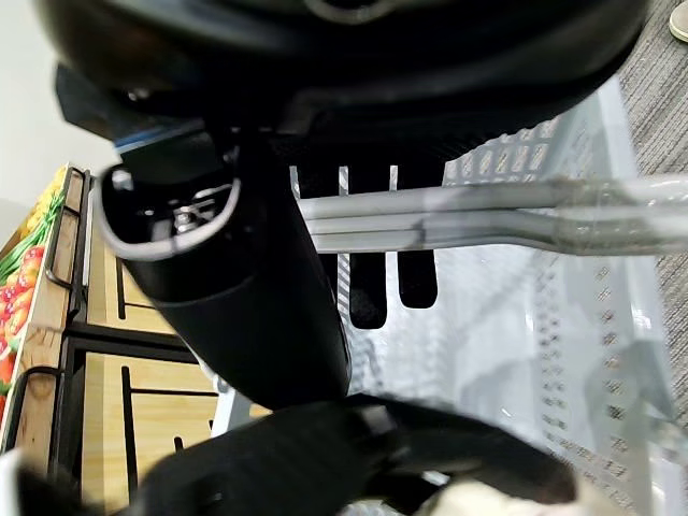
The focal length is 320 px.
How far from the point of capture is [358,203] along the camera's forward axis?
0.106 metres

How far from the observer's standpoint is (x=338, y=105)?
56 millimetres

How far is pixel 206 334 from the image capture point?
63 millimetres

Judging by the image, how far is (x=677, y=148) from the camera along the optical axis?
23.21 inches

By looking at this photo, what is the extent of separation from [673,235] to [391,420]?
0.074 m

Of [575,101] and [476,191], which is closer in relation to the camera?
[575,101]

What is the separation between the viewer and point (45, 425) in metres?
0.560

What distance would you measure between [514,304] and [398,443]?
0.339 metres

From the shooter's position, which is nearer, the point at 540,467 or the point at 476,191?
the point at 540,467

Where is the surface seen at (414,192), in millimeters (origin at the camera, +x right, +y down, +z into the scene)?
(23, -24, 103)

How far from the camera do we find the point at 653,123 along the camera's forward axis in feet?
2.065

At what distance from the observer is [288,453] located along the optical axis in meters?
0.060

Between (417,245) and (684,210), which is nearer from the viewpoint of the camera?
(684,210)

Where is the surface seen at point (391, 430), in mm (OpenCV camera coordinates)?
(11, 35, 70)

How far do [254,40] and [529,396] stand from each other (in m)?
0.373

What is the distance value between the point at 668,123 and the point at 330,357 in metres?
0.876

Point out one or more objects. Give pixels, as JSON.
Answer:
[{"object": "handle", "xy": [472, 215]}]

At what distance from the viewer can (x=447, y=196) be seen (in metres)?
0.102
